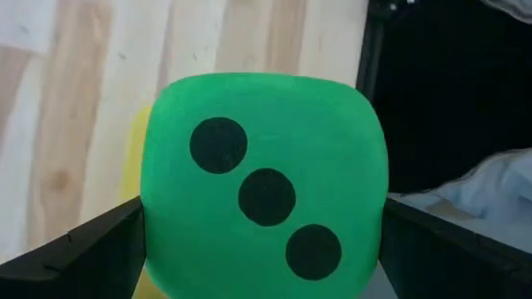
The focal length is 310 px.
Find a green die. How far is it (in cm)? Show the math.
Position in the image: (265, 174)
Edges: (141, 196), (385, 196)
Size in pixels = 385 − 141 = 244 px
Actual size ≈ 7.4 cm
Distance from the camera = focal length × actual size ÷ size in pixels = 310 × 7.4 ÷ 244 = 9.4 cm
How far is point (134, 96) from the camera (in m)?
0.262
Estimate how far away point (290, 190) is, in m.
0.092
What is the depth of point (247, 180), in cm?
9.2
